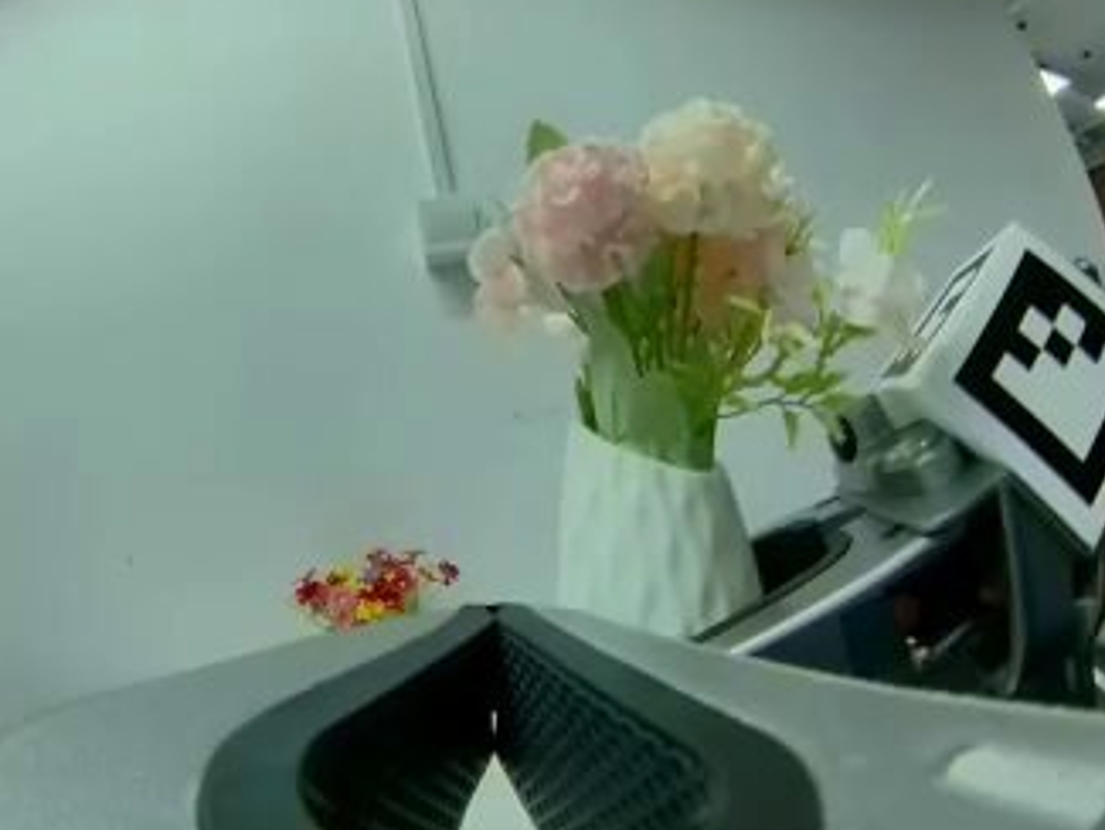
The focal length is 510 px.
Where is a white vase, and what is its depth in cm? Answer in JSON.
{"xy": [654, 542], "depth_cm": 14.9}
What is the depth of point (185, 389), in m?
0.629
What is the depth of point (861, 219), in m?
0.841
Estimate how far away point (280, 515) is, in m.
0.619
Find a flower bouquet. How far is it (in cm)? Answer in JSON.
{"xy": [389, 583], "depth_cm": 53.2}
